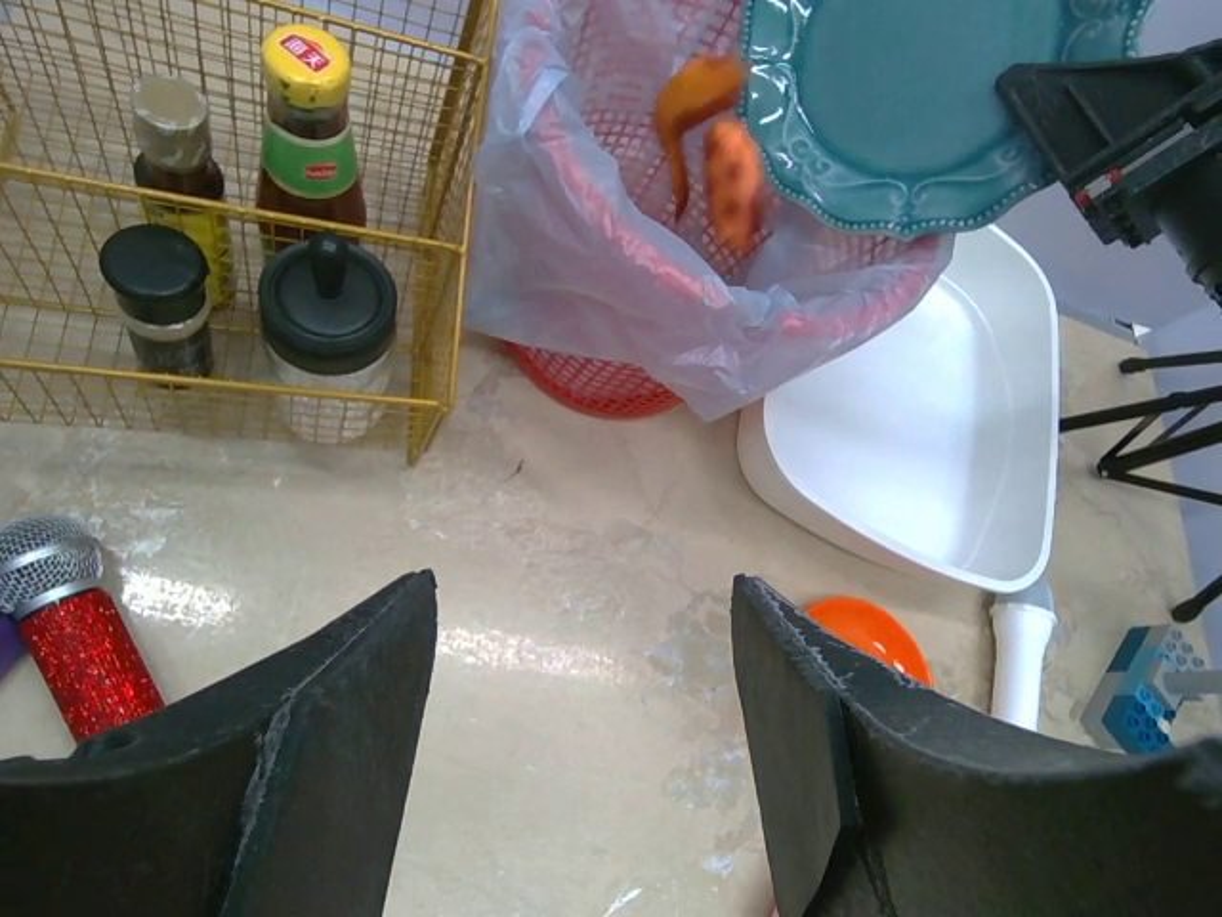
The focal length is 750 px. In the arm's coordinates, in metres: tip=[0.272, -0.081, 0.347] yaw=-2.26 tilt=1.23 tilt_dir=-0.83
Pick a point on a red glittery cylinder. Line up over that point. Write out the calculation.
Red glittery cylinder: at (83, 648)
Spot straight below the gripper: (390, 693)
Offset right in the picture ≈ -0.151 m
Offset up in the picture ≈ 0.013 m
Picture right, in the arm's axes = (cos(yaw), sin(yaw)) = (cos(-2.26), sin(-2.26)) = (-0.636, -0.772)
Picture up, in the arm's axes = (-sin(yaw), cos(yaw)) = (0.772, -0.636)
Move = offset right * picture right + offset up * picture up = -0.151 * (-0.636, -0.772) + 0.013 * (0.772, -0.636) = (0.106, 0.108) m
Goal = tip + move = (0.272, -0.081) + (0.106, 0.108) = (0.378, 0.027) m
Distance to move = sqrt(0.106^2 + 0.108^2) = 0.151 m
Lined up already (within 0.02 m)? 0.151 >= 0.02, so no
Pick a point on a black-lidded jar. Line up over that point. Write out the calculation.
Black-lidded jar: at (155, 268)
Spot straight below the gripper: (390, 693)
Offset right in the picture ≈ -0.137 m
Offset up in the picture ≈ 0.171 m
Picture right, in the arm's axes = (cos(yaw), sin(yaw)) = (cos(-2.26), sin(-2.26)) = (-0.636, -0.772)
Picture up, in the arm's axes = (-sin(yaw), cos(yaw)) = (0.772, -0.636)
Move = offset right * picture right + offset up * picture up = -0.137 * (-0.636, -0.772) + 0.171 * (0.772, -0.636) = (0.219, -0.003) m
Goal = tip + move = (0.272, -0.081) + (0.219, -0.003) = (0.491, -0.084) m
Distance to move = sqrt(0.219^2 + (-0.003)^2) = 0.219 m
Lined up already (within 0.02 m)? 0.219 >= 0.02, so no
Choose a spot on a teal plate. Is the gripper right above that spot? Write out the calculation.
Teal plate: at (881, 125)
Spot straight below the gripper: (390, 693)
Offset right in the picture ≈ 0.207 m
Offset up in the picture ≈ 0.296 m
Picture right, in the arm's axes = (cos(yaw), sin(yaw)) = (cos(-2.26), sin(-2.26)) = (-0.636, -0.772)
Picture up, in the arm's axes = (-sin(yaw), cos(yaw)) = (0.772, -0.636)
Move = offset right * picture right + offset up * picture up = 0.207 * (-0.636, -0.772) + 0.296 * (0.772, -0.636) = (0.097, -0.348) m
Goal = tip + move = (0.272, -0.081) + (0.097, -0.348) = (0.369, -0.429) m
Distance to move = sqrt(0.097^2 + (-0.348)^2) = 0.361 m
Lined up (within 0.02 m)? 0.361 >= 0.02, so no
